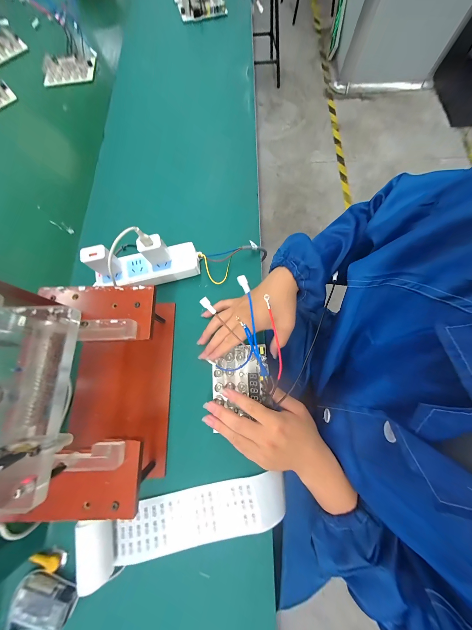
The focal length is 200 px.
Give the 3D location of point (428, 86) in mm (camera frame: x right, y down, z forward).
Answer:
(1411, -1669, 1487)

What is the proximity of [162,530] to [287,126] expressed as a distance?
202.9 cm

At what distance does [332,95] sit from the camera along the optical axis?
1506 mm

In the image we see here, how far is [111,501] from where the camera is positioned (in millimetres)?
206

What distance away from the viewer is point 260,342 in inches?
13.11

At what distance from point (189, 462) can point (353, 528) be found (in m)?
0.22

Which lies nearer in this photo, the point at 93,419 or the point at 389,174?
the point at 93,419

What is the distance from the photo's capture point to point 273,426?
26.4 cm

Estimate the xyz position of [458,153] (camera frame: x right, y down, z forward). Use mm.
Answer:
(1484, -1078, 1360)

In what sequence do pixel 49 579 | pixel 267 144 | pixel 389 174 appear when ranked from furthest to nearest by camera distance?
pixel 267 144, pixel 389 174, pixel 49 579

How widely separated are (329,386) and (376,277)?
19.2 cm

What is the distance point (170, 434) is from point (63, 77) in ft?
2.90

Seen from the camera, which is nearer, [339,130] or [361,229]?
[361,229]

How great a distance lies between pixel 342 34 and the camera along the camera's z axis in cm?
142.8

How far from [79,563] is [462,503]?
397 mm

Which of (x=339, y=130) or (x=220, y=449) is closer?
(x=220, y=449)

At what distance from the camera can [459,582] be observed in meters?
0.16

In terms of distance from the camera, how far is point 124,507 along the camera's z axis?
20.5cm

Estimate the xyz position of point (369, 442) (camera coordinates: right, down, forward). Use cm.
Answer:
(15.2, 14.5, 23.2)

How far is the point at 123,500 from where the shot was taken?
0.21 meters

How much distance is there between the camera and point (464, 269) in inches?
6.87

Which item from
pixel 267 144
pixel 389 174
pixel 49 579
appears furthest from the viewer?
pixel 267 144

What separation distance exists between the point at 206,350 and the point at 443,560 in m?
0.30
